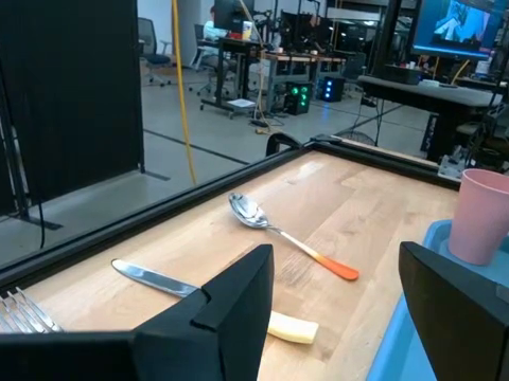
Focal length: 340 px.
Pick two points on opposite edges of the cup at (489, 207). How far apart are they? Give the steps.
True span ≈ 12.3 cm
Edge pixels: (473, 262), (500, 175)
Span in pixels = √((500 − 473)² + (262 − 175)²) = 91 px
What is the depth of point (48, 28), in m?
1.528
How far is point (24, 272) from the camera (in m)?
0.295
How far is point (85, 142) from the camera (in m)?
1.847
